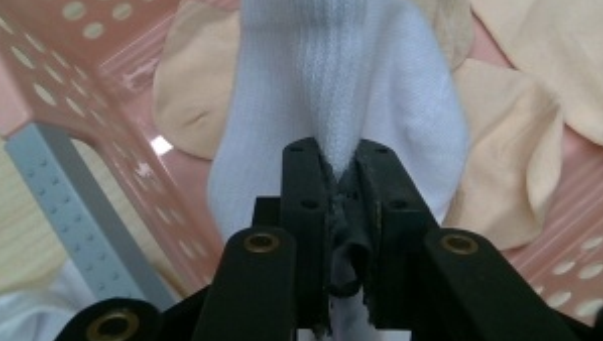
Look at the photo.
- distance camera the beige socks located at (579,43)
(Unit: cm)
- 19.7 cm
- Depth estimate for the white sock located at (345,93), please. (Unit: cm)
- 9.4 cm
- Determine whether the point at (9,43) or the point at (35,7) is closer to the camera.
- the point at (9,43)
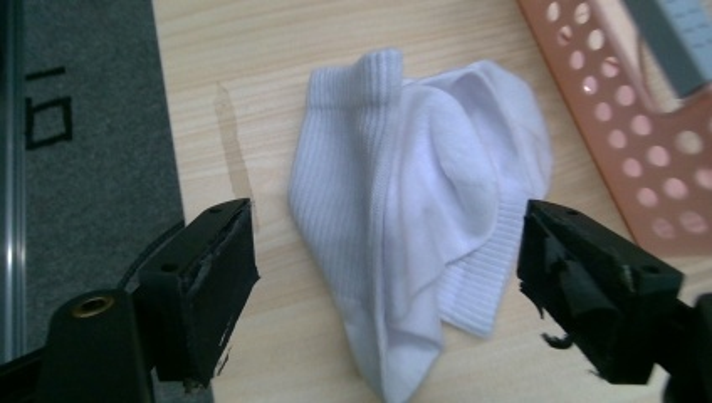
- distance camera the point at (482,214)
(Unit: cm)
- 17.8 cm
- Depth estimate for the white sock located at (420,227), please. (Unit: cm)
- 17.4 cm
- Determine whether the point at (141,52) or the point at (261,79) is closer to the camera.
- the point at (261,79)
